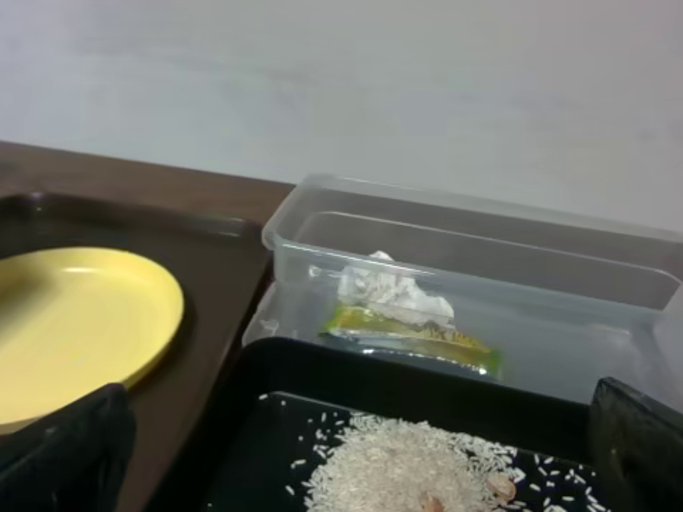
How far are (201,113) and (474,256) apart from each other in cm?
40.4

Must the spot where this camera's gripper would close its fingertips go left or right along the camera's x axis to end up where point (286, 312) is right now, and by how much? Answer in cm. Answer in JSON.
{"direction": "left", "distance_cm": 4.5}

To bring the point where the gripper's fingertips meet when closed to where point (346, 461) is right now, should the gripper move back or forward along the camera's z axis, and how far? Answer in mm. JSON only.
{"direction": "forward", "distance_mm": 176}

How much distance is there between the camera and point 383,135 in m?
0.570

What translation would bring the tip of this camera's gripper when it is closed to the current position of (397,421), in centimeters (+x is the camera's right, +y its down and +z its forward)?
(3.5, 7.3, 20.4)

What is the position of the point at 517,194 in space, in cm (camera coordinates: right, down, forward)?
(22.2, -7.8, 57.6)

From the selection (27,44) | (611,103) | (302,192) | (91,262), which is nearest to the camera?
(302,192)

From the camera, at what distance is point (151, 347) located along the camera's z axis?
32.9 cm

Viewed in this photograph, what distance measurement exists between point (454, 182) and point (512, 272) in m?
0.227

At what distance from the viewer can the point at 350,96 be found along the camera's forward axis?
1.815 feet

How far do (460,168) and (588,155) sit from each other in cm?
15.0

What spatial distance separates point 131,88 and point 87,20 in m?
0.088

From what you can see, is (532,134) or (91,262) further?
(532,134)

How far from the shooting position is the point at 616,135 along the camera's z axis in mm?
524

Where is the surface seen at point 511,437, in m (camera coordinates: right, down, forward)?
(0.107, 0.114, 0.286)

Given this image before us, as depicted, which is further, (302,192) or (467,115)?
(467,115)

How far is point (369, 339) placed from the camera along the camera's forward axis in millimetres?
338

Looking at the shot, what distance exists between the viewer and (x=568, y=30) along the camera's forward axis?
0.482m

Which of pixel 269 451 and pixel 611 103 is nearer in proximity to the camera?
pixel 269 451

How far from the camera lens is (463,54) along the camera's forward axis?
51.0 centimetres

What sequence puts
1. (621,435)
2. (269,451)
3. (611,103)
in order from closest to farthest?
(621,435)
(269,451)
(611,103)

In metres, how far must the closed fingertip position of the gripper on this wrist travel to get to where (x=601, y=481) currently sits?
0.048

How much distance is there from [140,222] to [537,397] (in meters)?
0.411

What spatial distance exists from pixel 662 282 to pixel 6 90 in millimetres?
790

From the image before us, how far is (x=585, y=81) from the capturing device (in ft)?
1.647

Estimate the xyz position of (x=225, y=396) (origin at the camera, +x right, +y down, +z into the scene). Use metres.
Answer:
(-0.070, 0.084, 0.279)

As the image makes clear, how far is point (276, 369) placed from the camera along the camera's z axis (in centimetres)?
30.1
